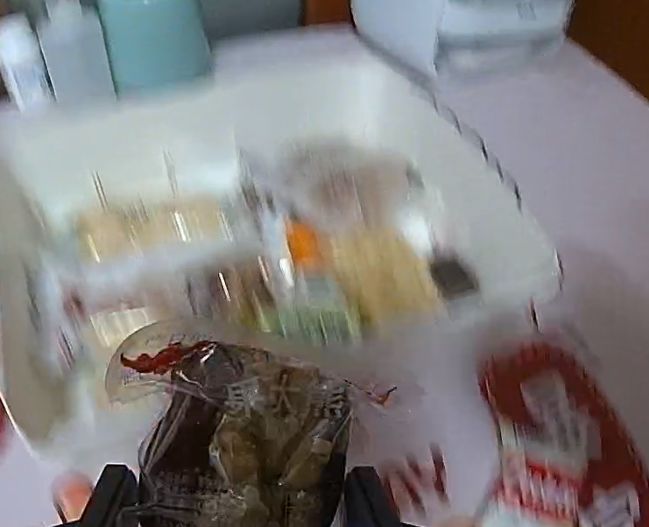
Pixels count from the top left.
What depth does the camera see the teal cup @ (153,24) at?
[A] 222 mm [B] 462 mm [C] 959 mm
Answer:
B
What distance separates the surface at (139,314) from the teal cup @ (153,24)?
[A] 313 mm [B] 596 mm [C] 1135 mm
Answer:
A
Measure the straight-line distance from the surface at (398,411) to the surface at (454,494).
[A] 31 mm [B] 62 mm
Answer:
B
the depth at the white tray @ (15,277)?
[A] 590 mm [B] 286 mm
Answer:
B
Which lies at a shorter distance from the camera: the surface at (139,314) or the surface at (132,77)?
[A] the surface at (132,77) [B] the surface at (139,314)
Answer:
B
